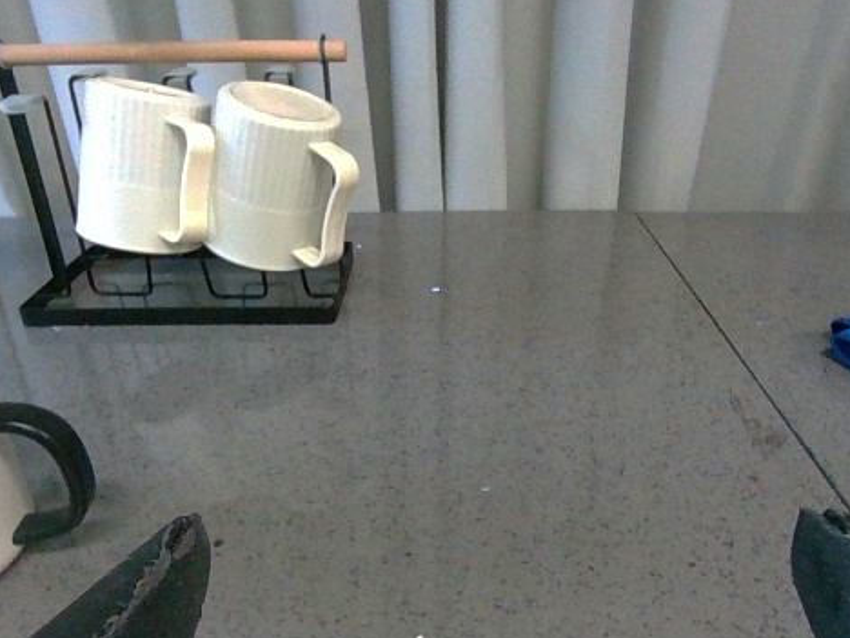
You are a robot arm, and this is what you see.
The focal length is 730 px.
A puck slides from the black handle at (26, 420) horizontally toward the right border of the image. Will it go over the image's central vertical line?
Answer:
yes
Suppose the image is mirrored so that its left and right trade places. Is the black handle then on the left or right side?
Answer:
right
